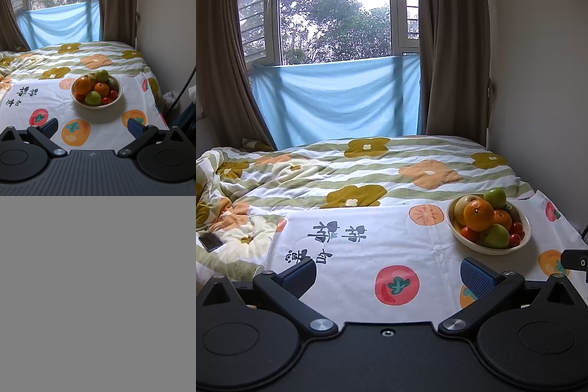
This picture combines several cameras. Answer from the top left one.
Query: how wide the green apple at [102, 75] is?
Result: Probably around 5.4 centimetres.
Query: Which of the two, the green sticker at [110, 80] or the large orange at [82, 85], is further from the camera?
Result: I'd go with the green sticker.
